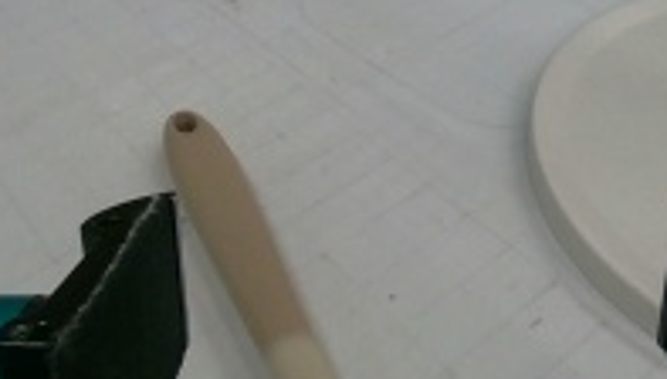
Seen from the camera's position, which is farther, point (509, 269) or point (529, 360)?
point (509, 269)

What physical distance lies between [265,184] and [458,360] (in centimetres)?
9.7

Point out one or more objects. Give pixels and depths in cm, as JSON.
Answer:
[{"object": "handle", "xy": [265, 282], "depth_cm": 22.7}]

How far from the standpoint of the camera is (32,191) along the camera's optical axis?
27.4 centimetres

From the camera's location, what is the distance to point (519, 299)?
0.23 metres

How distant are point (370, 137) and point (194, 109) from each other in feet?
0.24

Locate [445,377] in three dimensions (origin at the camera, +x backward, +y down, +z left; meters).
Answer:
(-0.210, 0.054, -0.032)

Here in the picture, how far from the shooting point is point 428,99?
0.30 metres

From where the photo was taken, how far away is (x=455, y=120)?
28.7 centimetres

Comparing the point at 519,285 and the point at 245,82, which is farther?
the point at 245,82

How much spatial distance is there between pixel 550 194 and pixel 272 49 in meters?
0.14

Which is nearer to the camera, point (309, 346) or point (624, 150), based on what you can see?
point (309, 346)

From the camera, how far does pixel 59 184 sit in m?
0.27

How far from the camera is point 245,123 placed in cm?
29.1

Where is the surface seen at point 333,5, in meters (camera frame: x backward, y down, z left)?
(-0.347, -0.086, 0.000)

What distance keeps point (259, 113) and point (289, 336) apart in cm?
11.2

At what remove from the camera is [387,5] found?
0.34 meters

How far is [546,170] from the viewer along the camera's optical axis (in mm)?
250
